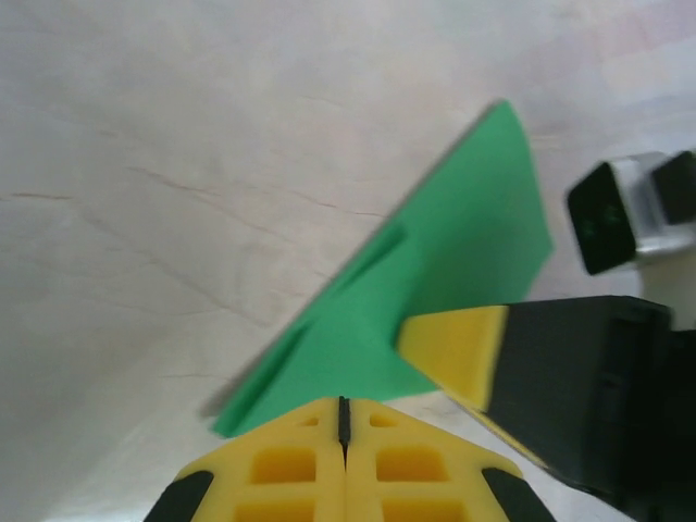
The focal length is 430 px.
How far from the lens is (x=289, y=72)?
131 mm

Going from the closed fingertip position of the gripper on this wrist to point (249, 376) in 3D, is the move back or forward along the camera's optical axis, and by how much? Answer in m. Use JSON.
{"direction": "forward", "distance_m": 0.031}

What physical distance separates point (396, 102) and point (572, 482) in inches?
5.51

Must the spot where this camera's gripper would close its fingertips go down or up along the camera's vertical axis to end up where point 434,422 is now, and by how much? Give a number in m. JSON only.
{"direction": "down", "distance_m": 0.032}

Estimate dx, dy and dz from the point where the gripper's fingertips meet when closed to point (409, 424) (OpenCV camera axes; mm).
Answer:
(11, -6, -16)

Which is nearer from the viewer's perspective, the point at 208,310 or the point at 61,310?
the point at 61,310

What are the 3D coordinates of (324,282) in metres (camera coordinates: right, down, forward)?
(-0.006, 0.007, 0.141)

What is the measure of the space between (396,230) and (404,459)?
0.335 feet

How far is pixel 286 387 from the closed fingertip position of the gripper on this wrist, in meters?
0.042

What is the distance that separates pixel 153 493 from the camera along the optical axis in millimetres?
107

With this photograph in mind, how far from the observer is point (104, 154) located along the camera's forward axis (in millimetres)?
99

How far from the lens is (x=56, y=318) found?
0.093 meters

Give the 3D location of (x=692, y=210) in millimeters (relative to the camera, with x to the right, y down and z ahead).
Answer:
(123, -18, 148)

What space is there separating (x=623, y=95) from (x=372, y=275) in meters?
0.295

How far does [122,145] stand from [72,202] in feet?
0.059

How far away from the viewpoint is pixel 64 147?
0.094 m

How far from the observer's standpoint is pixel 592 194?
0.591 feet

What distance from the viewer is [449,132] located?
0.600ft

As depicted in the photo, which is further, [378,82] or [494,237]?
[494,237]

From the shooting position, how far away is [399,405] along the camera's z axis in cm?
16.5

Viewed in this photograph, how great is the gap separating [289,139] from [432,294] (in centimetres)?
8.6

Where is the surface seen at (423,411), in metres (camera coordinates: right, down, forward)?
(0.034, 0.061, 0.175)

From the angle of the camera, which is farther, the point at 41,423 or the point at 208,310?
the point at 208,310

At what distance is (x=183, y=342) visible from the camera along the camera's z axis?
111mm

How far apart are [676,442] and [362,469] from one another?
111 millimetres

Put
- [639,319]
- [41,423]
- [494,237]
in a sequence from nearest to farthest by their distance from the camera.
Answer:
1. [41,423]
2. [639,319]
3. [494,237]

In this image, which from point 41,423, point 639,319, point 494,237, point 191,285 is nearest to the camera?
point 41,423
